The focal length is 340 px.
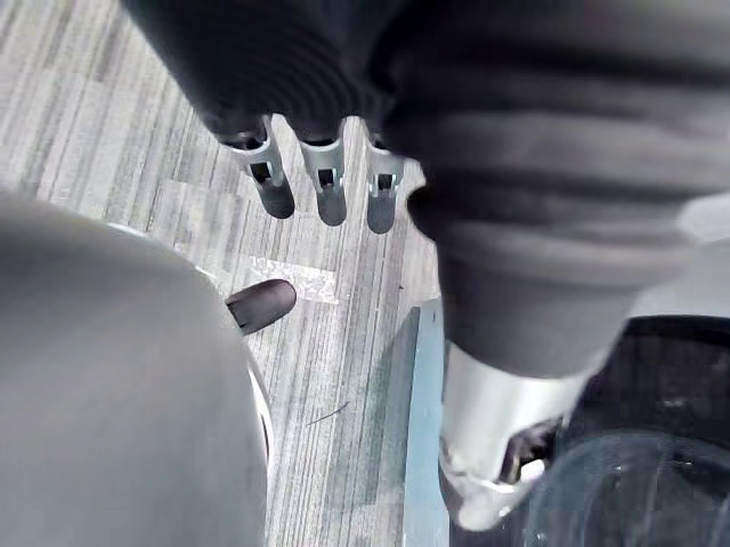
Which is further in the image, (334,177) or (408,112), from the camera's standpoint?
(334,177)

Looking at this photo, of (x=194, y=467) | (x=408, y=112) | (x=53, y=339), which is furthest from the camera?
(x=194, y=467)

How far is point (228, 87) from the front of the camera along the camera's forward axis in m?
0.080

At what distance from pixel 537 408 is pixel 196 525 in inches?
5.87

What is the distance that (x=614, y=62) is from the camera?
0.039 meters

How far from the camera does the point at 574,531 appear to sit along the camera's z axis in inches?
13.80

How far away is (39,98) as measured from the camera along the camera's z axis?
1.685 ft

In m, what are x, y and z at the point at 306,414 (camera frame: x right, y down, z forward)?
(-0.111, 0.213, 0.568)

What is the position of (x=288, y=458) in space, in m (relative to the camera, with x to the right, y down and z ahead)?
(-0.137, 0.277, 0.552)

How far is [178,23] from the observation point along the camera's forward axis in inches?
2.49

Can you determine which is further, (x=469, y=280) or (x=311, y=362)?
(x=311, y=362)

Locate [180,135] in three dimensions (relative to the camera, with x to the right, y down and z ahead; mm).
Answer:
(-316, -246, 565)

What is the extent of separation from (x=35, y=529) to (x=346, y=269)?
540mm

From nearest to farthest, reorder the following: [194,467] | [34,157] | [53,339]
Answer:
[53,339]
[194,467]
[34,157]

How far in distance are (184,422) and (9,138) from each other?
0.633m

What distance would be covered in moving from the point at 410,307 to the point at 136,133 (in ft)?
1.754

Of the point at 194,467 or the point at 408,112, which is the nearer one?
the point at 408,112

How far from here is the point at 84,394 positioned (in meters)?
0.116

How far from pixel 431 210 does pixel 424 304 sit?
59.6 cm

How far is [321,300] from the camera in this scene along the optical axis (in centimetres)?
59.8

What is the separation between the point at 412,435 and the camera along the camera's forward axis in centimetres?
61.3

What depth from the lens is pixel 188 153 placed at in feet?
1.853

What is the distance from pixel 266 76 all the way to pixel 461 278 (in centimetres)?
5.9
